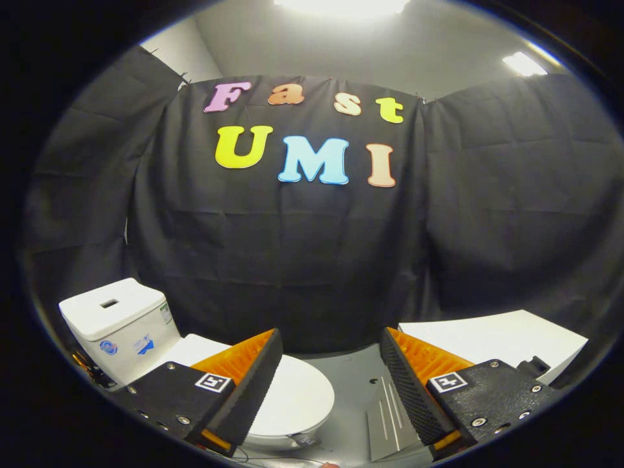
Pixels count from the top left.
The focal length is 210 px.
What is the depth value of the surface at 358,298?
[1] 163.9 cm [2] 229.8 cm [3] 116.8 cm
[3] 116.8 cm
Which one is farther, camera-wise: the toilet lid at 296,397 or the surface at 377,230?
[1] the surface at 377,230 [2] the toilet lid at 296,397
[1] the surface at 377,230
How far is the surface at 221,305 from me, looking through this camera?
[1] 215.7 cm [2] 107.6 cm
[2] 107.6 cm
